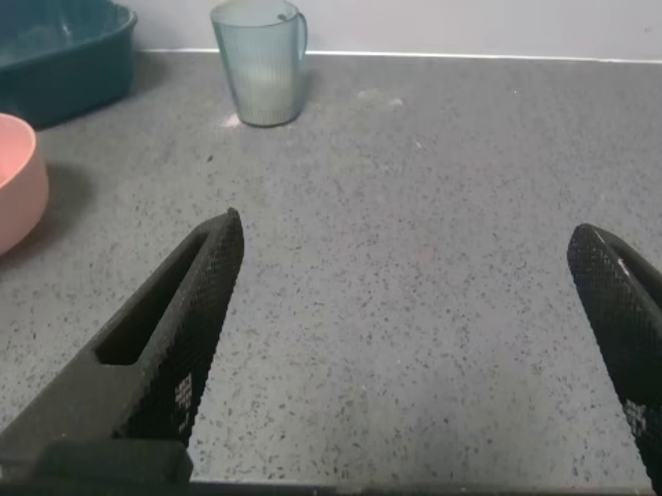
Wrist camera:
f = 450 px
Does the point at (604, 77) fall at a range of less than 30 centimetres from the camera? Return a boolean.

False

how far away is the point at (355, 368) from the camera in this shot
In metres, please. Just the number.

0.283

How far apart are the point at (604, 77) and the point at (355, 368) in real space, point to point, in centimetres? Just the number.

54.0

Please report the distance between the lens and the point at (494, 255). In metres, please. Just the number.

0.348

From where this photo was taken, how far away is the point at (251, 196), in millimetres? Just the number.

412

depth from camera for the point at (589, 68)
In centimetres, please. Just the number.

58.6

